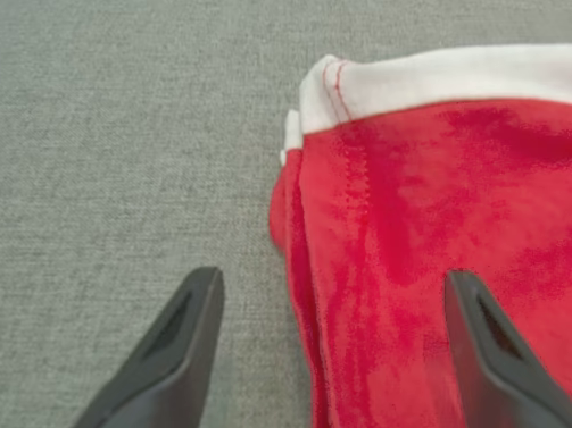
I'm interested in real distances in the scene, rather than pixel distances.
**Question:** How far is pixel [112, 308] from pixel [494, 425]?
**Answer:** 3.6 inches

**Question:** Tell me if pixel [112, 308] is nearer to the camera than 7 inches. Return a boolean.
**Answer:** True

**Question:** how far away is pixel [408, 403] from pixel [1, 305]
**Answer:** 3.9 inches

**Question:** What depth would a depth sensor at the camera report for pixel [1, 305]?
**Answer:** 5.3 inches

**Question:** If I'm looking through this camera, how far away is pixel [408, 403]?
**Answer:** 4.4 inches

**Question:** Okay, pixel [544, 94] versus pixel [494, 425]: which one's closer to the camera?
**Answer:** Pixel [494, 425]

